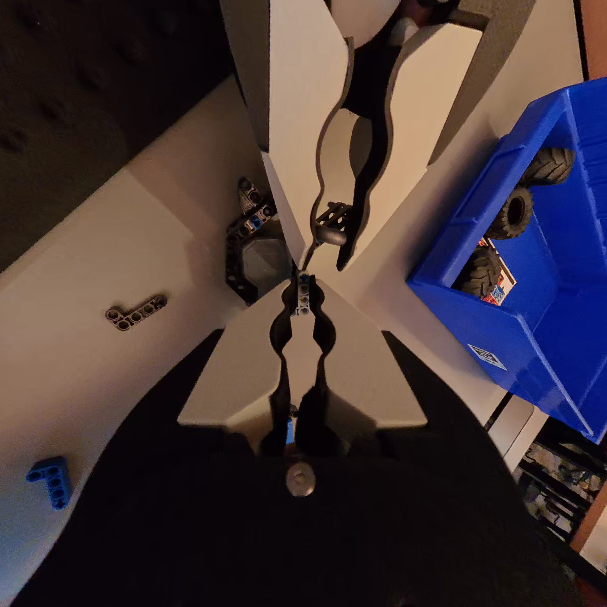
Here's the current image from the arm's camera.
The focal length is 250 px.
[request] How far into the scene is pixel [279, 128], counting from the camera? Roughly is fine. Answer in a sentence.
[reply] Pixel [279, 128] appears at a camera distance of 0.09 m.
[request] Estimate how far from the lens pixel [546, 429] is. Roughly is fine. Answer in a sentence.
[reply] Pixel [546, 429] sits 1.55 m from the camera.
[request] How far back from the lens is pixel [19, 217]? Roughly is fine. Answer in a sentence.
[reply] The range from the camera to pixel [19, 217] is 0.12 m.
